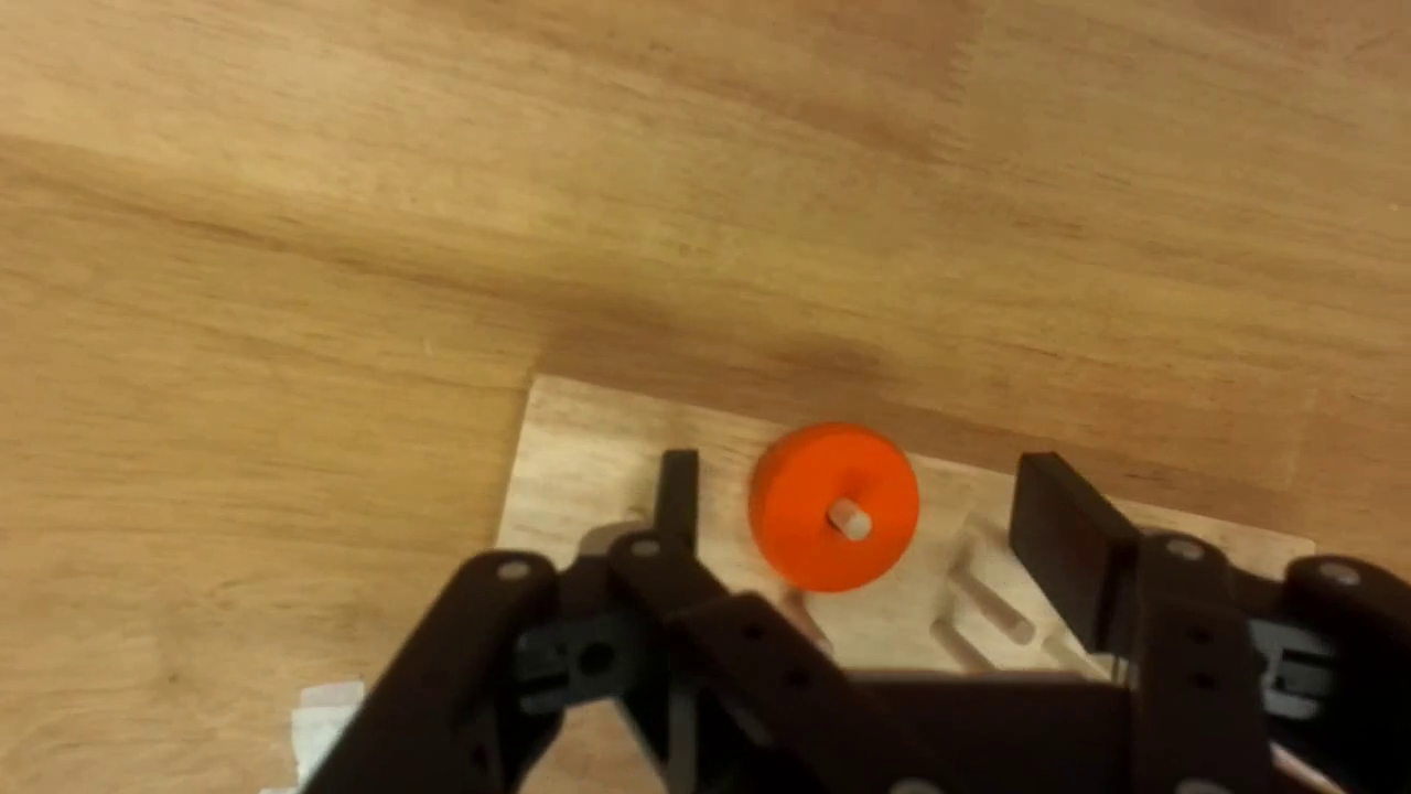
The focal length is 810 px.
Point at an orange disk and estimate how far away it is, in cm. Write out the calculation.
Location: (800, 501)
Edges: (754, 541), (913, 470)
Size in the image = sqrt((913 - 754)^2 + (541 - 470)^2) = 174 px
Real size ≈ 3.6 cm
Depth = focal length * real size / size in the image = 810 * 3.6 / 174 = 16.8 cm
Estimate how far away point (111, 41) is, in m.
0.137
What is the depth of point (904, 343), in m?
0.186
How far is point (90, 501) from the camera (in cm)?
15.3
